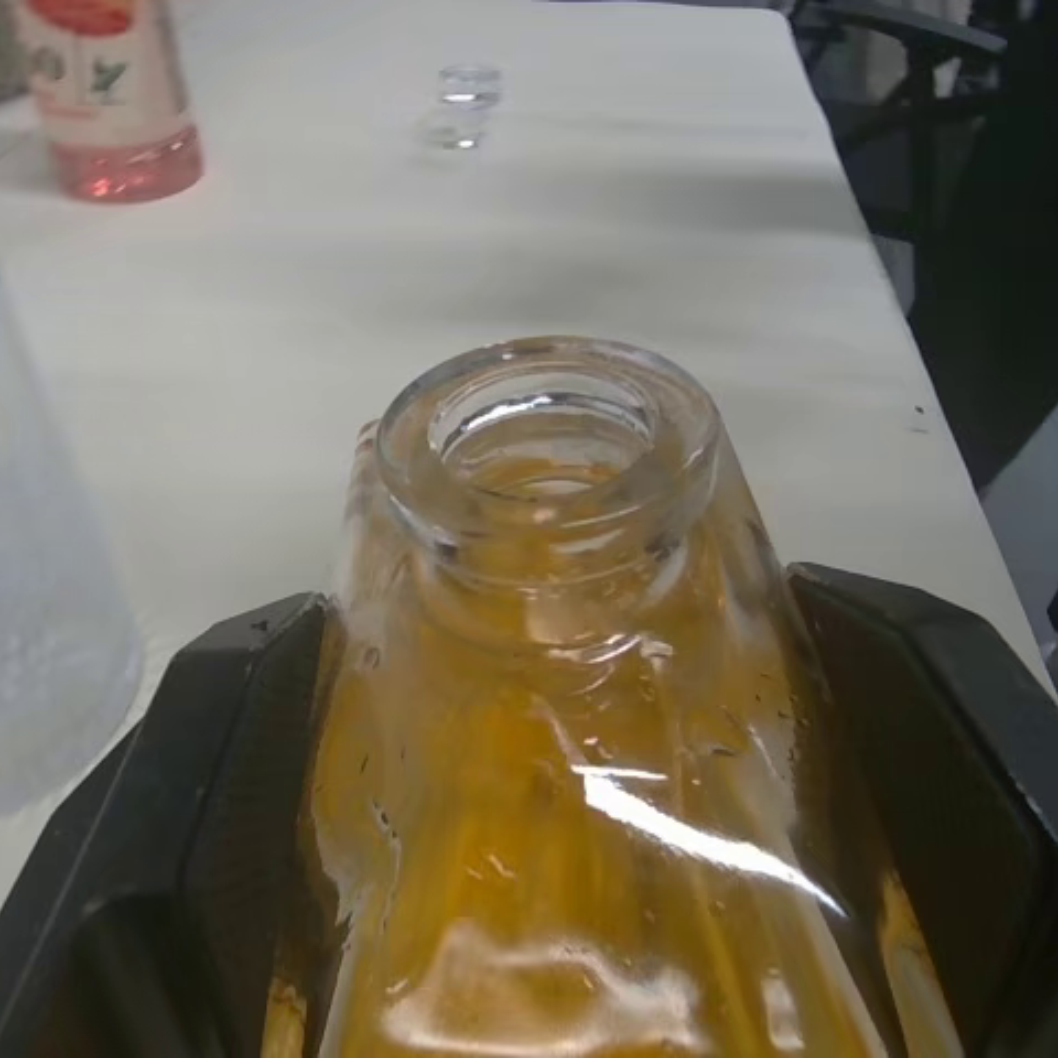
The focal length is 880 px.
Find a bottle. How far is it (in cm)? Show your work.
Location: (104, 56)
Edges: (40, 110), (181, 77)
Size in pixels = √((181 - 40)² + (110 - 77)²) = 145 px
Physical size ≈ 6.0 cm
Distance from the camera = focal length · physical size / size in pixels = 880 · 6.0 / 145 = 36.4 cm
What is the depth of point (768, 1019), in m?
0.061
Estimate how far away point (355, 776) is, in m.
0.077
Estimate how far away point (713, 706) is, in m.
0.078
